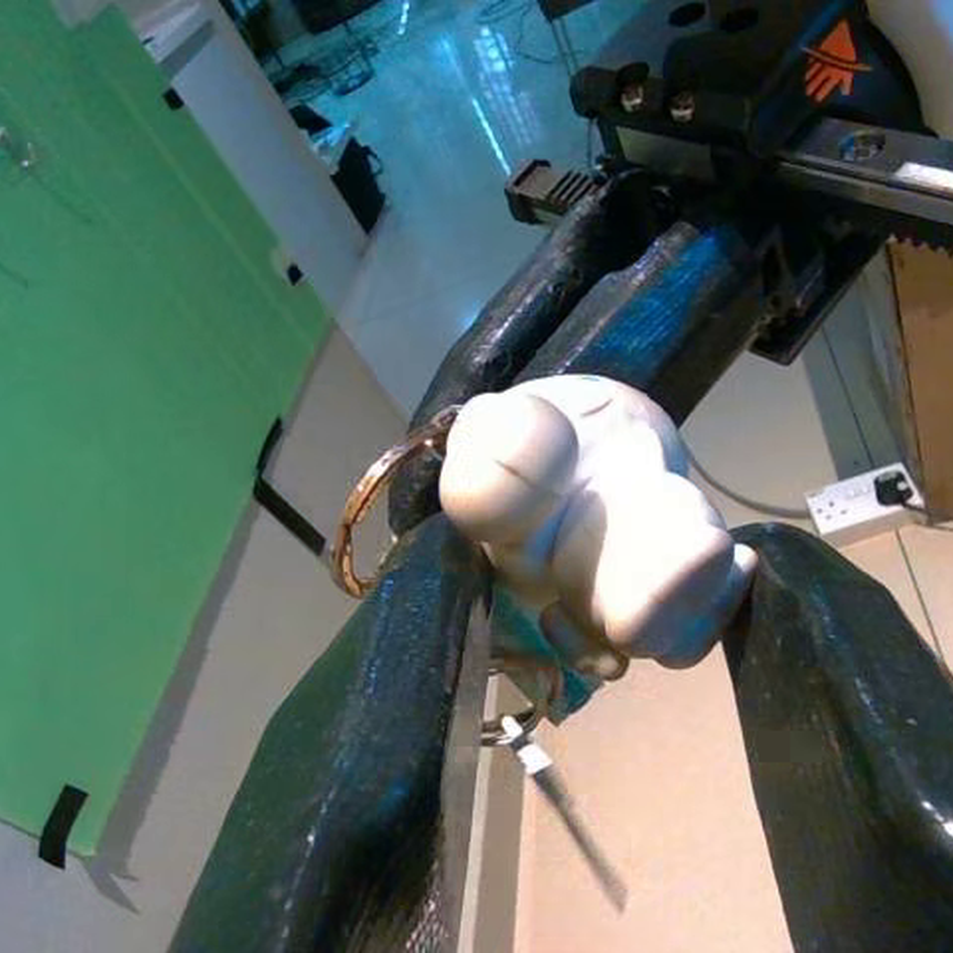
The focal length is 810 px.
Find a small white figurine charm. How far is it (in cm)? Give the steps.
Pixel: (564, 481)
Edges: (498, 393), (705, 649)
Apparent size = sqrt((705 - 498)^2 + (649 - 393)^2) = 329 px
Real size ≈ 3.6 cm
Distance from the camera = focal length * real size / apparent size = 810 * 3.6 / 329 = 8.9 cm
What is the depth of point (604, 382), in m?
0.099
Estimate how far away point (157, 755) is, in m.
0.523
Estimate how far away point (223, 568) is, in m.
0.626
